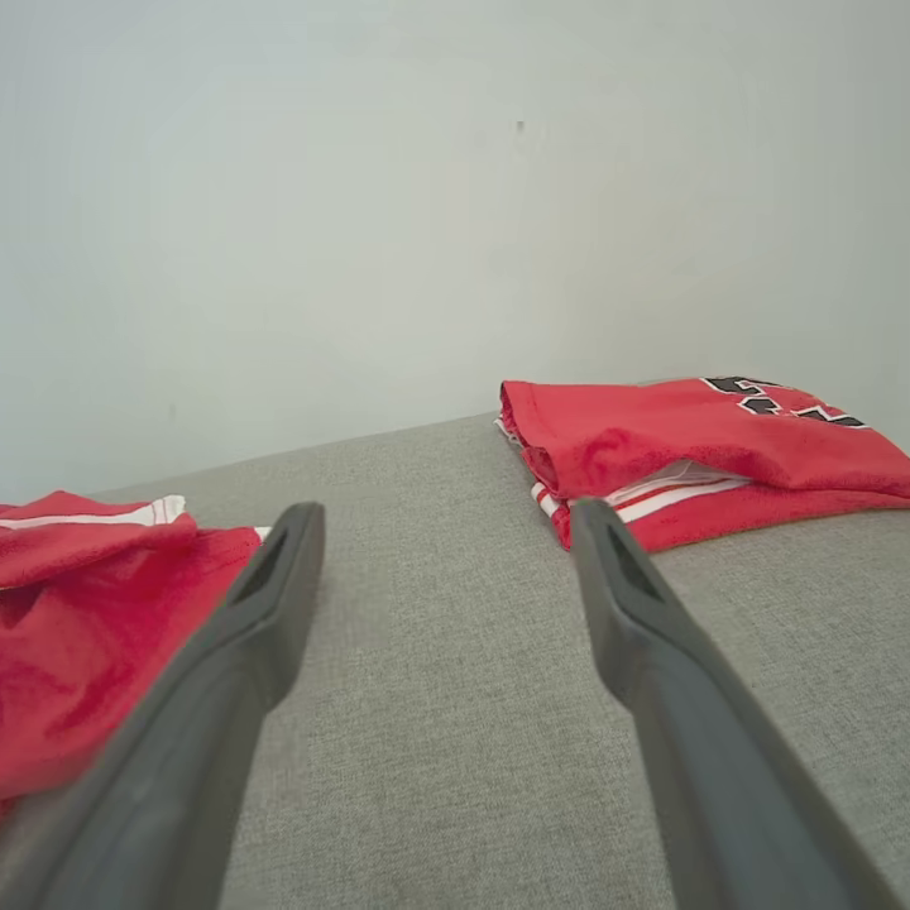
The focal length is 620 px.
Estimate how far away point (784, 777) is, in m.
0.06
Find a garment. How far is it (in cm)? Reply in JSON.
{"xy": [718, 456], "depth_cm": 30.8}
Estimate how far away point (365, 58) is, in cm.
52.0
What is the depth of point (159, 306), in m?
0.57
